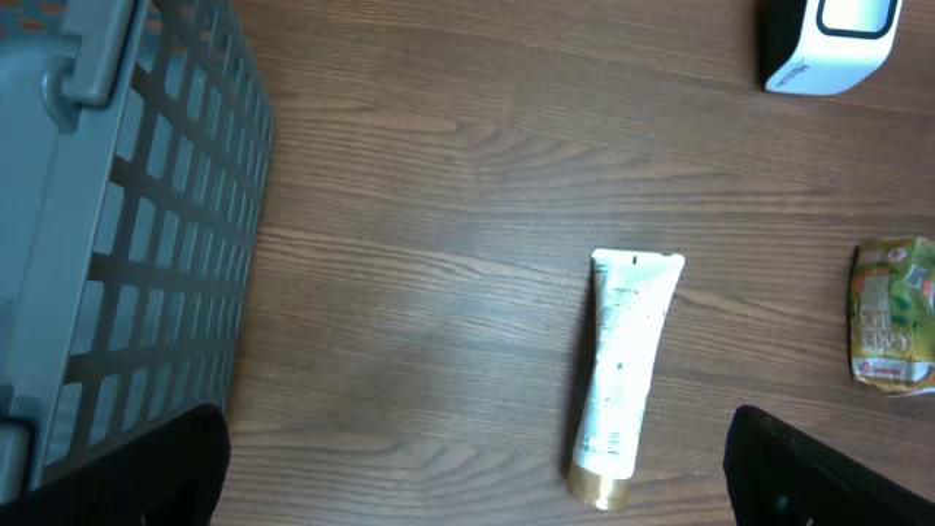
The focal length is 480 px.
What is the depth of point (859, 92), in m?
0.484
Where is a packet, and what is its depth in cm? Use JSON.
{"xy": [893, 316], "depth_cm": 41.4}
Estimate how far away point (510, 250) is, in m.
0.426
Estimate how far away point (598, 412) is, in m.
0.373
